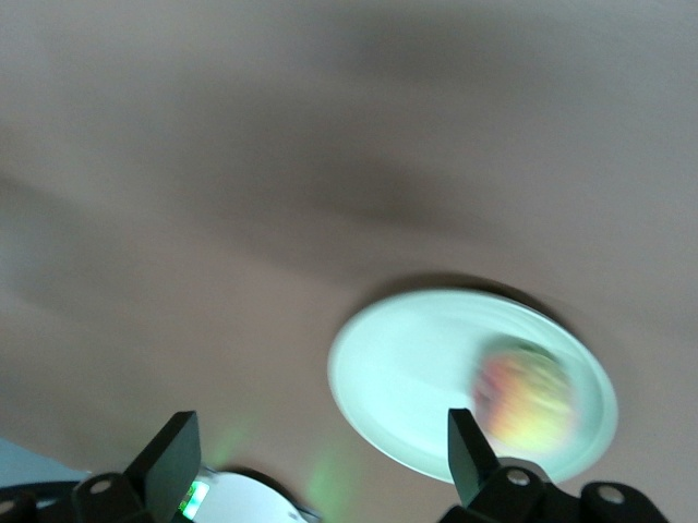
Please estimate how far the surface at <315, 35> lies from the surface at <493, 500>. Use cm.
around 26.0 centimetres
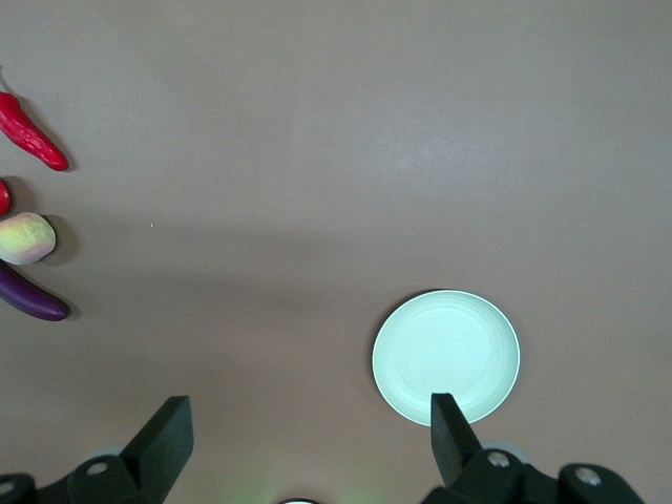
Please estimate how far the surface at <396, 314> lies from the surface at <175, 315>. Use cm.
around 35.1 centimetres
